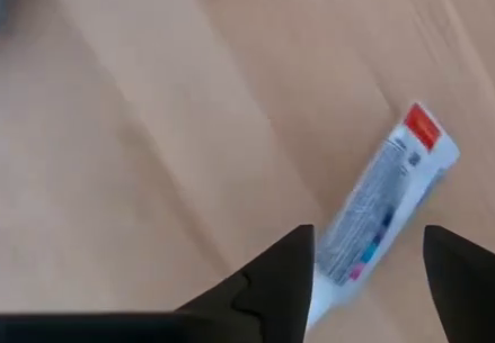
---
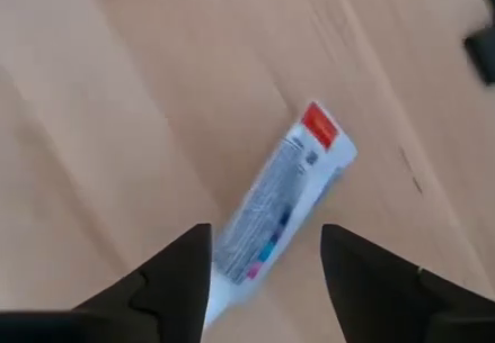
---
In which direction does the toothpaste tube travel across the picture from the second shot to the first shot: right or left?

right

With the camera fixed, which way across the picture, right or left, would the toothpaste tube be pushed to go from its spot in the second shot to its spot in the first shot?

right

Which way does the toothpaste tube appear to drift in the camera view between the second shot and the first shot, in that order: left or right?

right

